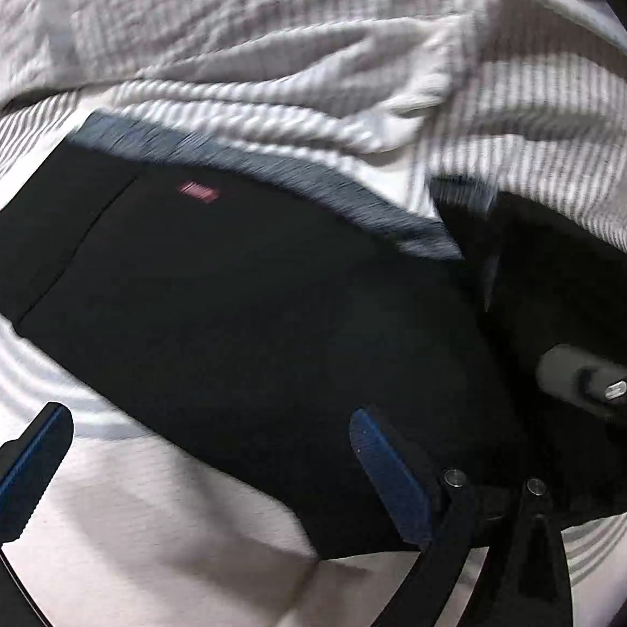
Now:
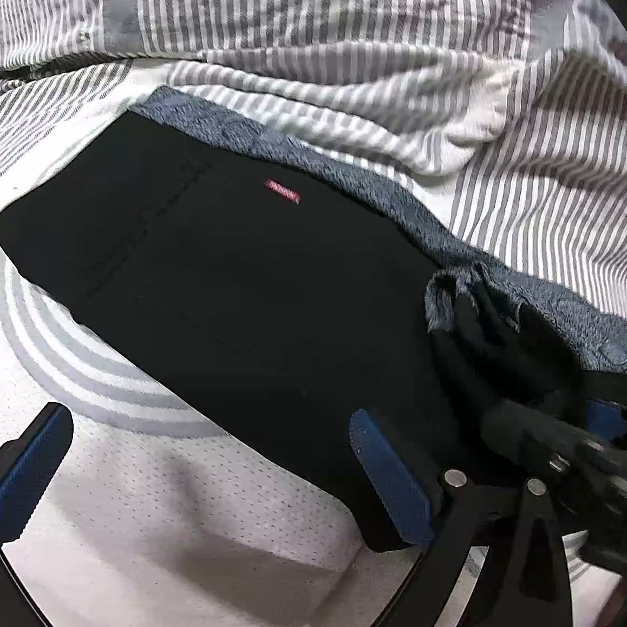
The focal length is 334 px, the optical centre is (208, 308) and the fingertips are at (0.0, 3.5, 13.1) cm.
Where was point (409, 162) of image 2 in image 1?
[350, 142]
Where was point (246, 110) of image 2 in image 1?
[182, 120]
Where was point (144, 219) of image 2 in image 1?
[75, 237]
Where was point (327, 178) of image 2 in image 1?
[240, 172]
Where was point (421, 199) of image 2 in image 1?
[366, 178]
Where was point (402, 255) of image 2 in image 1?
[334, 237]
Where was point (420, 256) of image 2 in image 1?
[358, 235]
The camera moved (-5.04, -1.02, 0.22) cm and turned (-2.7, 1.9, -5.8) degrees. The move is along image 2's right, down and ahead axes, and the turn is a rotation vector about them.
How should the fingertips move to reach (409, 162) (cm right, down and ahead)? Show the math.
Same point in image 1: (350, 142)
Lens distortion: too large to triangulate
Estimated depth ≈ 24.0 cm
Right of the camera ≈ 18.0 cm
Down from the camera ≈ -13.1 cm
Offset = (right, down, depth) - fingertips = (18.0, -13.1, 24.0) - (0.0, 3.5, 13.1) = (18.0, -16.6, 10.9) cm
Between the fingers? no
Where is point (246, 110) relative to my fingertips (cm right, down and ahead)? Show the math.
Same point in image 1: (182, 120)
Lens distortion: too large to triangulate
Estimated depth ≈ 27.1 cm
Right of the camera ≈ 3.5 cm
Down from the camera ≈ -18.5 cm
Offset = (right, down, depth) - fingertips = (3.5, -18.5, 27.1) - (0.0, 3.5, 13.1) = (3.5, -22.0, 14.0) cm
Between the fingers? no
